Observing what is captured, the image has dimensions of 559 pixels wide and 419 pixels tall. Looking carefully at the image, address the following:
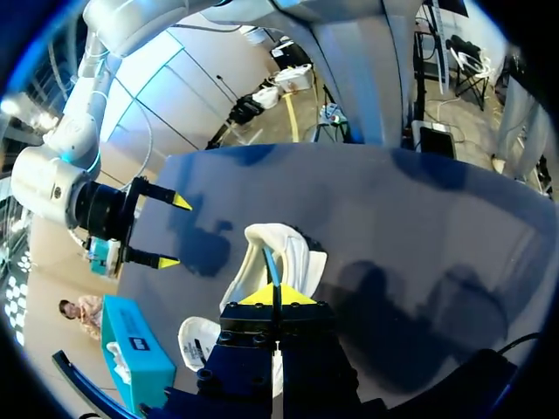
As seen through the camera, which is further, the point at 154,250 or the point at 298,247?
the point at 154,250

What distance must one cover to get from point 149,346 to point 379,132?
102.2cm

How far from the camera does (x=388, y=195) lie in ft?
0.844

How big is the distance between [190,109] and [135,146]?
76.7cm

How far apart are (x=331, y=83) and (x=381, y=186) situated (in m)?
0.493

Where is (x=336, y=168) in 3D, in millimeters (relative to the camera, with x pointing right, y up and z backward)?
(108, 83, -323)

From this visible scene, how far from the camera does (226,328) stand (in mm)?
72

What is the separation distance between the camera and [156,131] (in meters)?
1.554

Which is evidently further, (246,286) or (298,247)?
(246,286)

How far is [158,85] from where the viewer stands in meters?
1.303

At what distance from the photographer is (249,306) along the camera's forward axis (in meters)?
0.085

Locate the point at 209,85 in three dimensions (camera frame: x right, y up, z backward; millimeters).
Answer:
(-846, 1579, -1747)

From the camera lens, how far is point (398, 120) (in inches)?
19.76

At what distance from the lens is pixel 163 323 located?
0.381 meters

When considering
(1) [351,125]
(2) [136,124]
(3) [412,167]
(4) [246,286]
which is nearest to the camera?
(4) [246,286]

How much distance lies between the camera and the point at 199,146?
204.8 centimetres

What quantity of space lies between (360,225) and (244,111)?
2.226 m

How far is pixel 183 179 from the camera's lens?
1.966 ft

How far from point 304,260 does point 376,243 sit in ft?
0.394

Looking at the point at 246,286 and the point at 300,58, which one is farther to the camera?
the point at 300,58

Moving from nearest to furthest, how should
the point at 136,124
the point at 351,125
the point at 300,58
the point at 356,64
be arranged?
1. the point at 356,64
2. the point at 351,125
3. the point at 136,124
4. the point at 300,58

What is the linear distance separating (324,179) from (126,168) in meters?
2.098

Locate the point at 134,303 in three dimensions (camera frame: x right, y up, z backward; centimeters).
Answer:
(-54.4, -34.1, -48.1)
